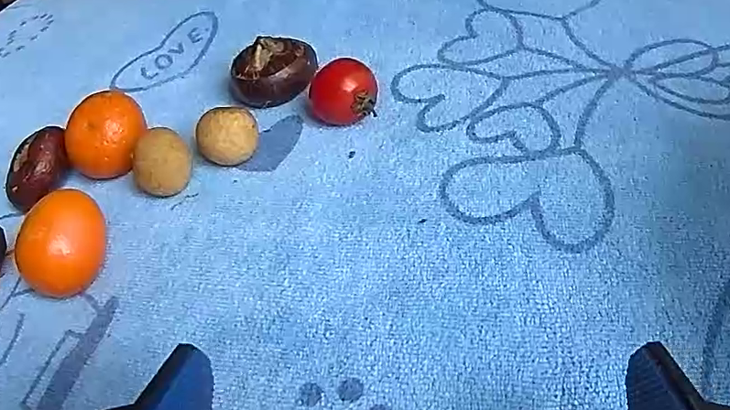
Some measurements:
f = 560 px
<question>If someone accidentally deleted half the image and the orange at (61,236) survived, which half went, left or right?
Options: left | right</question>
<answer>right</answer>
<question>In image coordinates where x increases rightward, what sign, negative or positive, does the horizontal displacement from the red tomato at (341,91) to the orange at (61,236) have?
Options: negative | positive</question>
<answer>negative</answer>
